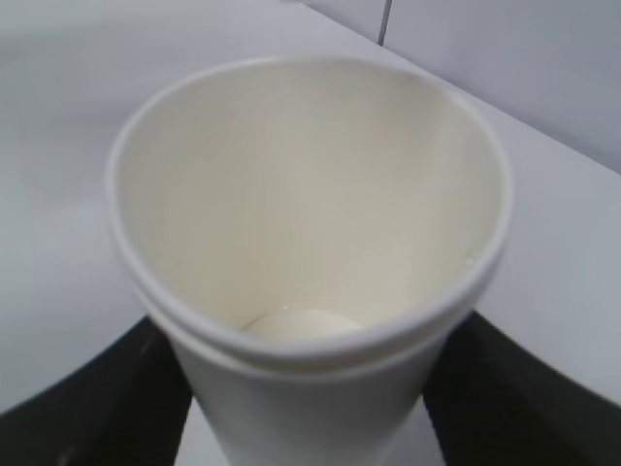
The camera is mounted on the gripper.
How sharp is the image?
Rather soft and slightly blurry.
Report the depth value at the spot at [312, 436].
Looks like 8.5 cm.
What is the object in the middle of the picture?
It is a plain white or cream-colored cup.
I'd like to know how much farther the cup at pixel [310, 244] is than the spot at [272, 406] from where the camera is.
About 6.6 cm.
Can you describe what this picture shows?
A close-up view looking down into an empty off-white cup, with dark gripper fingers on either side near the bottom and a plain pale grey background.
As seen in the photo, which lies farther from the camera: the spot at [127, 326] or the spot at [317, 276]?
My answer is the spot at [127, 326].
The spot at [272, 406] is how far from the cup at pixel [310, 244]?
Looks like 7.0 cm.
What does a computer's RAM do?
It temporarily holds the data and programs the computer is currently using.
